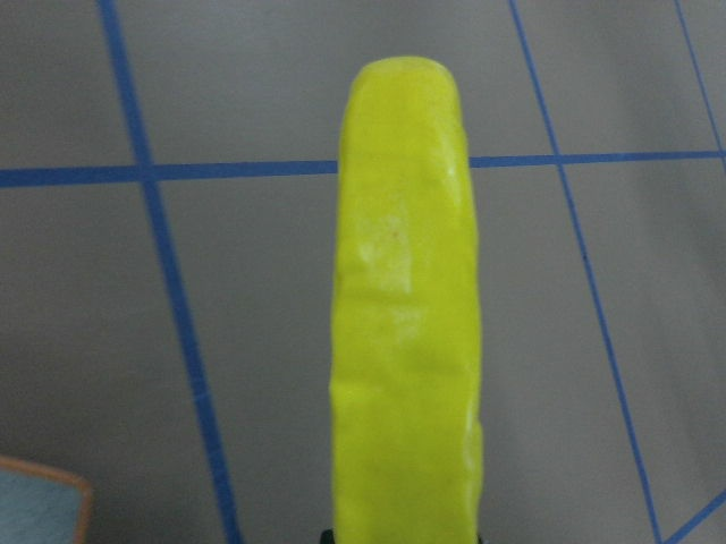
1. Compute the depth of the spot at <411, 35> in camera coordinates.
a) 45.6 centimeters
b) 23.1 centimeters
a)
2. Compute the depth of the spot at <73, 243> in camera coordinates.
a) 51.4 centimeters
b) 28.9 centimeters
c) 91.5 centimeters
b)
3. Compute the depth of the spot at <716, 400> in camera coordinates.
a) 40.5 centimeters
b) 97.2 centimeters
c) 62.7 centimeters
c)
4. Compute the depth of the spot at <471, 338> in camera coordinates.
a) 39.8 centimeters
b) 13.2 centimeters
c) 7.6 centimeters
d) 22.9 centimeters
b)
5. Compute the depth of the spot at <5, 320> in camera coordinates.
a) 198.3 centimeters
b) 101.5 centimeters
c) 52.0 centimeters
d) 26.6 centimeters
d)
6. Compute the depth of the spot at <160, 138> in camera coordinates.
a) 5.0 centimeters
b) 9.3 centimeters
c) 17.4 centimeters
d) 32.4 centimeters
d)
